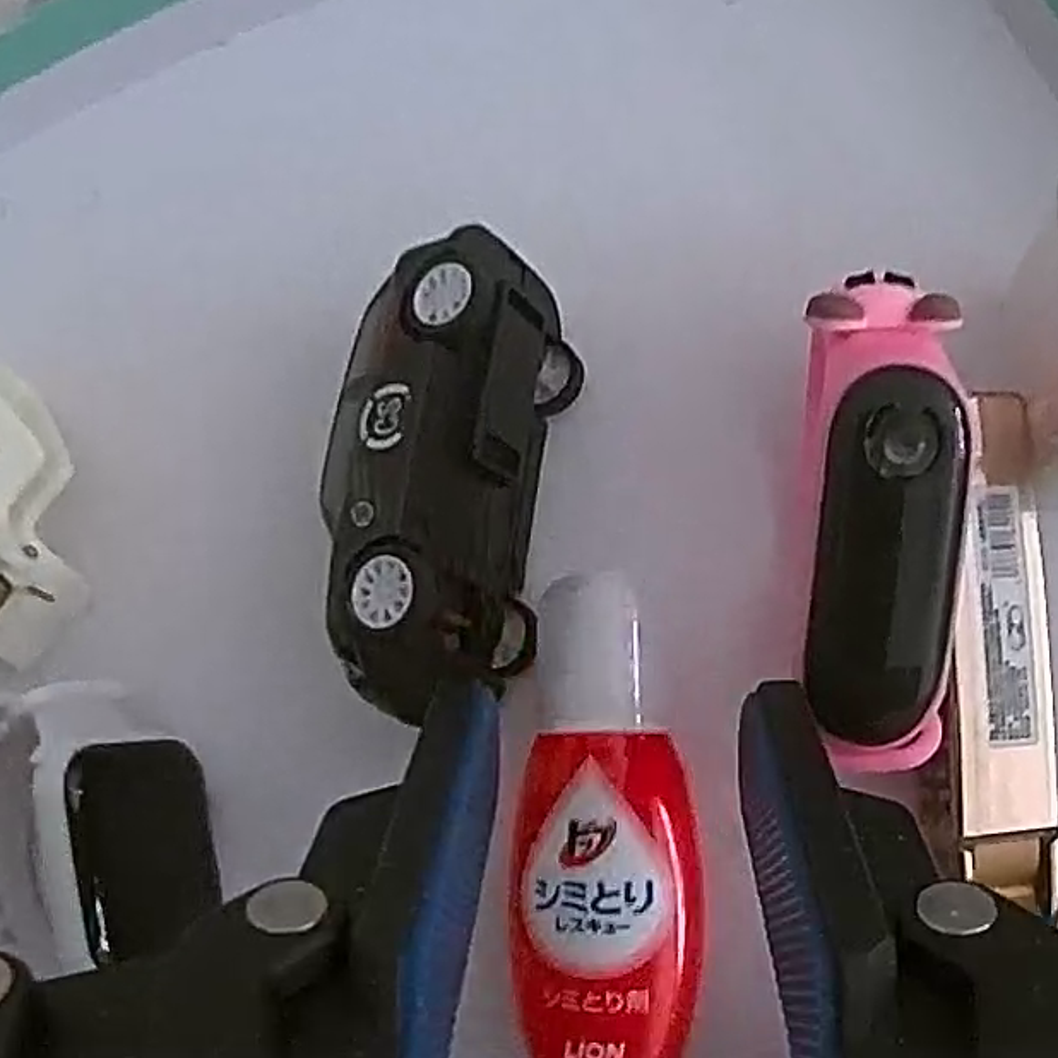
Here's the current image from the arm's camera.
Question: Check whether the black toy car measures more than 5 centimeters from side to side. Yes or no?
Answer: No

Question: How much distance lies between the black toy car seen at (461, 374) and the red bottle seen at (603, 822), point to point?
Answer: Approx. 6.6 centimeters

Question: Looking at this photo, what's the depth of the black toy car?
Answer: Approx. 15.1 centimeters

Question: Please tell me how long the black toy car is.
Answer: Approx. 7.2 centimeters

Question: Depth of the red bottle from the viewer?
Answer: Approx. 13.7 centimeters

